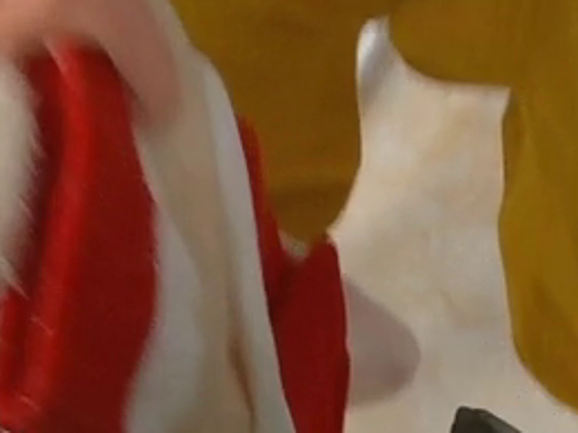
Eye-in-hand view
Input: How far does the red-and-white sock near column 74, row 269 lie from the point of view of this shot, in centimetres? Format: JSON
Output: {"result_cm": 9.1}
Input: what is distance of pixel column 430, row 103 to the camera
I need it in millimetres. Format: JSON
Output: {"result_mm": 571}
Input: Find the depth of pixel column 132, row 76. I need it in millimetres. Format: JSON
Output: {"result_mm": 106}
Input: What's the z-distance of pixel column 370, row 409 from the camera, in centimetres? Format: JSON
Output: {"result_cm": 49.2}
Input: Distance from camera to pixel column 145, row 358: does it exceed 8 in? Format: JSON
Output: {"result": false}
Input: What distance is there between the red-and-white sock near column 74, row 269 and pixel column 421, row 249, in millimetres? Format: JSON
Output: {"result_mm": 445}
